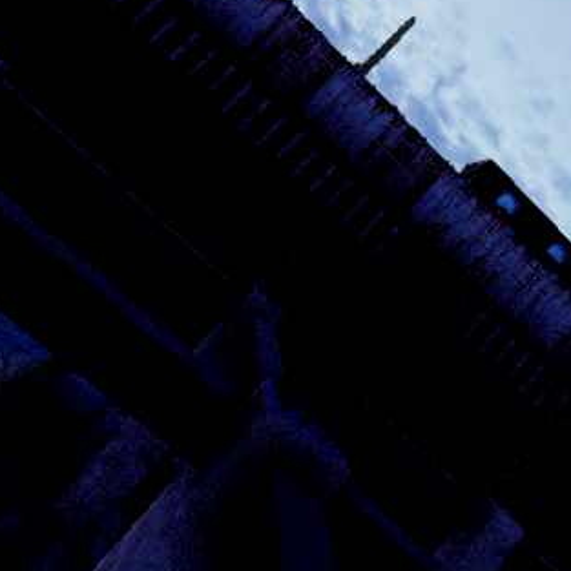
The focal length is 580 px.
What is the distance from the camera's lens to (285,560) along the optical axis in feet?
7.61

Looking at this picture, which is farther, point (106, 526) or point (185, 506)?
point (106, 526)

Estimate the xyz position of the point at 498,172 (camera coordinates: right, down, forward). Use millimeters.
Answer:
(8083, -4298, 20527)

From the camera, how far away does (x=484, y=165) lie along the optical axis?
20.8m

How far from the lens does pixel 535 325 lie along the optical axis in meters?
16.2

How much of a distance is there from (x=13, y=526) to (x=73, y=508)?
648mm

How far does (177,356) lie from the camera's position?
3.50 m

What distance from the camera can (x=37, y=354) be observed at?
9.33 m

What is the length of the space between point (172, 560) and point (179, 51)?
1103 cm

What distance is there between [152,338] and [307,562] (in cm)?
151

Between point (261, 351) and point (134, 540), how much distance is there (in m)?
2.24

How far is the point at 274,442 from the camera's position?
3437 millimetres

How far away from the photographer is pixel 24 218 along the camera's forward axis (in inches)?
139

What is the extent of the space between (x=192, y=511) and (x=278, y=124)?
407 inches

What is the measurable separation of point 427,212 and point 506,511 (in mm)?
8266

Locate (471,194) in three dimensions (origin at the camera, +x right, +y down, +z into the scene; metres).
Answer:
(5.29, -2.61, 15.57)

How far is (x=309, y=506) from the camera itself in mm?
3030

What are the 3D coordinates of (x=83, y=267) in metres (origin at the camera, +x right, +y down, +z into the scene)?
(-1.08, -0.14, 3.58)

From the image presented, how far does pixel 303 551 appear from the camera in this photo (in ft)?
8.25
